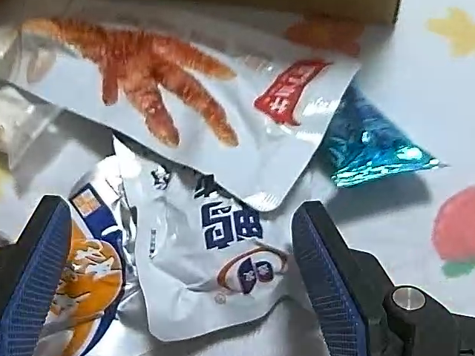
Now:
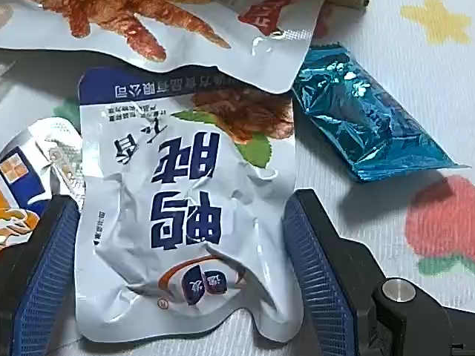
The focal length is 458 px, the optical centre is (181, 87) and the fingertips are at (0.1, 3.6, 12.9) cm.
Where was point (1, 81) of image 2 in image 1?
[55, 125]
